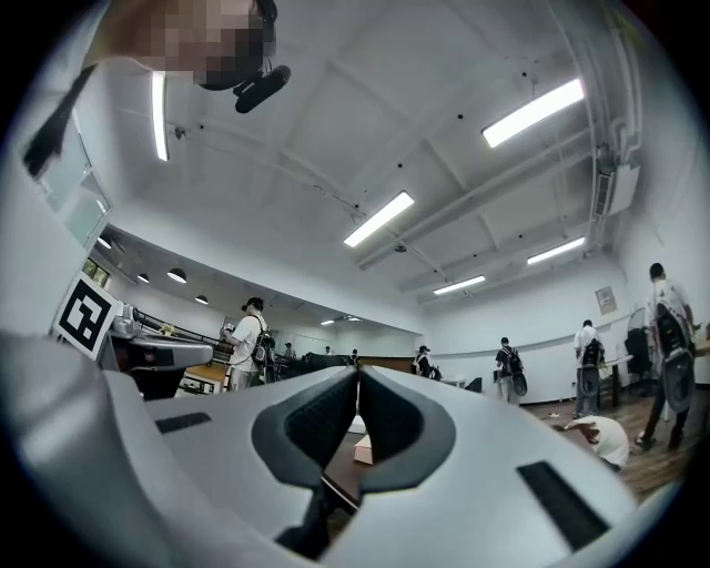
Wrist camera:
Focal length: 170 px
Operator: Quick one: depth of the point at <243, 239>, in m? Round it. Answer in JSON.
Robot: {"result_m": 2.7}
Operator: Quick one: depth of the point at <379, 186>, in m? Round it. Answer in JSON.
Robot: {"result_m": 2.4}
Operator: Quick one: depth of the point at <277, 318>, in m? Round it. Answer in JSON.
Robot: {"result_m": 5.0}
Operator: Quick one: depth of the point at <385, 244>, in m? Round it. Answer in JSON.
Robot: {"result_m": 3.5}
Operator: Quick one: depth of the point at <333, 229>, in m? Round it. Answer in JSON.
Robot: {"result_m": 3.4}
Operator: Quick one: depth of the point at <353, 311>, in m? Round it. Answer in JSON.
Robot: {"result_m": 3.7}
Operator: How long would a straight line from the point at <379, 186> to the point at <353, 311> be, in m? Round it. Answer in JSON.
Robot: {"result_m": 2.6}
